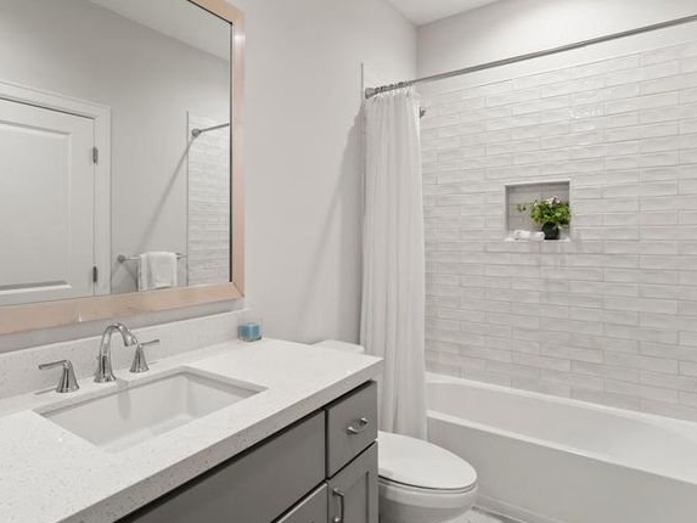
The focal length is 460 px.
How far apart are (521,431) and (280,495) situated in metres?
2.18

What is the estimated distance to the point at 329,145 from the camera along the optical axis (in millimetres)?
2298

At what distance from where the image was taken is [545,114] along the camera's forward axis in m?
2.87

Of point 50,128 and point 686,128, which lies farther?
point 686,128

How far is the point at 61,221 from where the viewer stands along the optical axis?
112cm

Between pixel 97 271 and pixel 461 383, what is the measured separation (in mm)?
2380

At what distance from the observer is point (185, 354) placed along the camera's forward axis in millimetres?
1446

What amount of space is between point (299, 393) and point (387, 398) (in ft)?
4.51

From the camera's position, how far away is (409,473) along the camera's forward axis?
174 centimetres

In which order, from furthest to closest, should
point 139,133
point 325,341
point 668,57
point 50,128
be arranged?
point 668,57, point 325,341, point 139,133, point 50,128

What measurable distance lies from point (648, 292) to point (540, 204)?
2.22ft

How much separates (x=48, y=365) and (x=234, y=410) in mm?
492

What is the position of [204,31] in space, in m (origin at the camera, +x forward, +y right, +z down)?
(1.52, -0.50, -0.80)

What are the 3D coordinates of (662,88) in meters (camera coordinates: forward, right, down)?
(2.62, 1.58, -0.90)

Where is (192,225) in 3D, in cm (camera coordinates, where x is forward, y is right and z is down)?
(153, -54, -12)

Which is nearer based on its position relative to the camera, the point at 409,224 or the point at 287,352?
the point at 287,352

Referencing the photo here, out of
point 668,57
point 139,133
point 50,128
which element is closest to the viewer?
point 50,128

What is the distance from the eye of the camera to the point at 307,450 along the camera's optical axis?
1.15 metres

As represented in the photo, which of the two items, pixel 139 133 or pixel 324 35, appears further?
pixel 324 35

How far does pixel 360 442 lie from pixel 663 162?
224 centimetres

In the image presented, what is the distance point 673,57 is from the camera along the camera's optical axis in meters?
2.59

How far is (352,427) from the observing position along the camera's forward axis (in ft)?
4.43

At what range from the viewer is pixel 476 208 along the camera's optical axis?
305 cm
